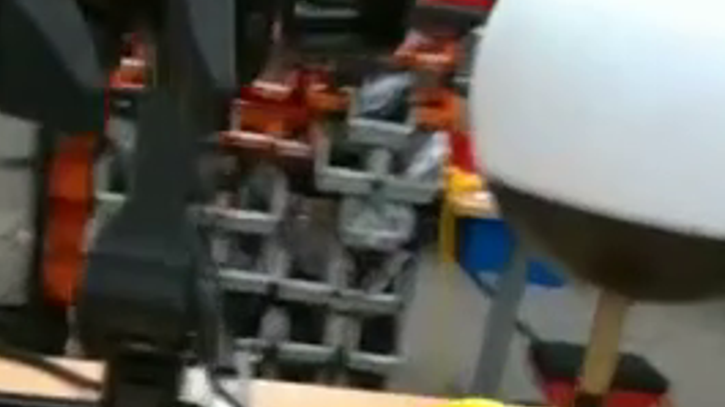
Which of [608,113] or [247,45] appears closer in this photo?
[247,45]

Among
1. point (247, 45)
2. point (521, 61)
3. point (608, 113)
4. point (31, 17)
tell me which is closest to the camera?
point (31, 17)

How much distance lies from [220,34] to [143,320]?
1.352ft

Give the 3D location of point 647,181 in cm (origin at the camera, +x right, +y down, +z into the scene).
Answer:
(11.8, -0.8, 38.0)

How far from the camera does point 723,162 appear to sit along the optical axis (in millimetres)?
375

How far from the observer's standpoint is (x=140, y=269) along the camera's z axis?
546 mm

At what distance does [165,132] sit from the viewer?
569mm

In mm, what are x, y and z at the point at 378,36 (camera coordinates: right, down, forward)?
(4, -46, 257)

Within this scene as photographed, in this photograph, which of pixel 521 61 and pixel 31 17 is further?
pixel 521 61

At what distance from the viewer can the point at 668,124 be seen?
14.90 inches

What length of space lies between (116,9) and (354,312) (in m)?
2.064

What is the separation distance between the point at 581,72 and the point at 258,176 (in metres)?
1.825

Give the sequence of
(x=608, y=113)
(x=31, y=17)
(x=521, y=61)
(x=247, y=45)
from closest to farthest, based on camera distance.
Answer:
(x=31, y=17)
(x=247, y=45)
(x=608, y=113)
(x=521, y=61)

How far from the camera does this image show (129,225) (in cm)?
55.4

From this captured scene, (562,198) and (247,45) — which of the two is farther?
(562,198)

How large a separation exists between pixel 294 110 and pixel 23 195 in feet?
3.186

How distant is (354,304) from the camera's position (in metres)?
2.246

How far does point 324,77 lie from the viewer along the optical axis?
2.181m

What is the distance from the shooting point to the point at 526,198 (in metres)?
0.415

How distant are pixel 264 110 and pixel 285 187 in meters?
0.193

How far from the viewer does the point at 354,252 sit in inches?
89.78

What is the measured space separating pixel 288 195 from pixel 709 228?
187.9 centimetres

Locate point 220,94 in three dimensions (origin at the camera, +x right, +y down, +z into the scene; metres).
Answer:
(-0.026, -0.019, 0.161)
